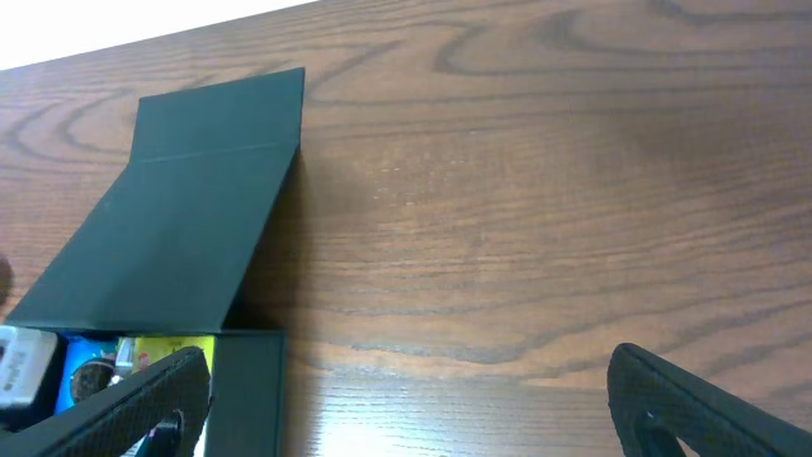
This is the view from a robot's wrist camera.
<question>Which direction, left or right, aligns the end effector with the lid located at (145, 272)?</question>
<answer>left</answer>
<question>Along the gripper's forward direction, how far do the fingertips have left to the lid located at (145, 272)?</question>
<answer>about 19.8 cm</answer>
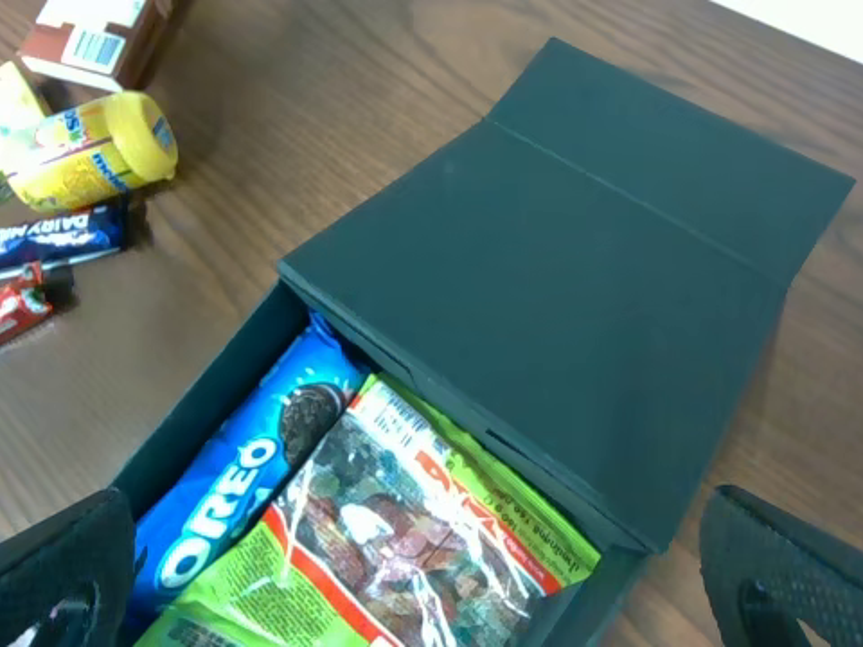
<question>Which direction, left or right, aligns the end effector with the lid located at (563, 270)?</question>
<answer>right</answer>
<question>Along the gripper's forward direction, how far do the fingertips have left to the blue packet located at (191, 527)?</question>
<answer>about 14.0 cm</answer>
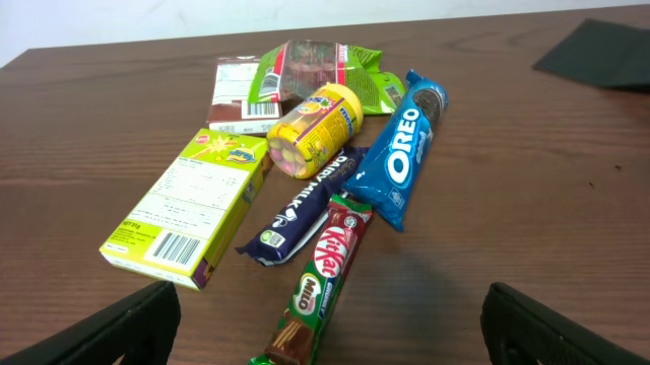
<question>Which direction, left or right, aligns the end effector with the yellow-green snack box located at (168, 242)?</question>
<answer>left</answer>
<question>Along the gripper's forward direction, how far do the fingertips have left to the yellow-green snack box?</question>
<answer>about 12.5 cm</answer>
